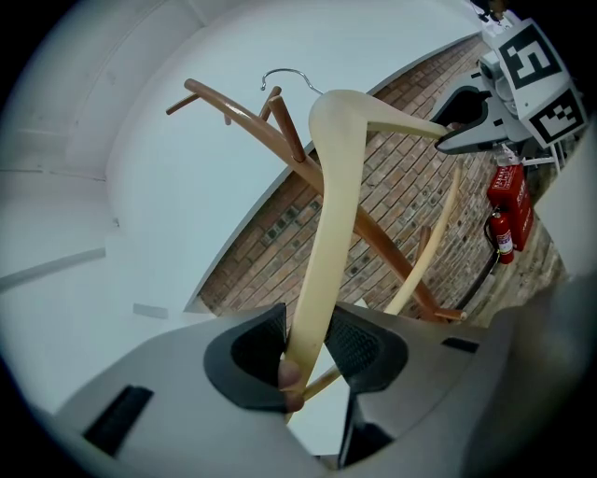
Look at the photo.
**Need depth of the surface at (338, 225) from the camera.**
8.4 centimeters

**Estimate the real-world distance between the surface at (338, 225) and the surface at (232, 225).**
53.1 centimeters

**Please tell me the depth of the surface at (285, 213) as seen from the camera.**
63.9 centimeters

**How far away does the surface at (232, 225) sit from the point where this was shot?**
52.6 centimeters

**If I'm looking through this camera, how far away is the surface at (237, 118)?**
19.5 centimeters

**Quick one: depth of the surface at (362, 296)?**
65.7 centimeters

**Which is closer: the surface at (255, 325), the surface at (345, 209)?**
the surface at (255, 325)

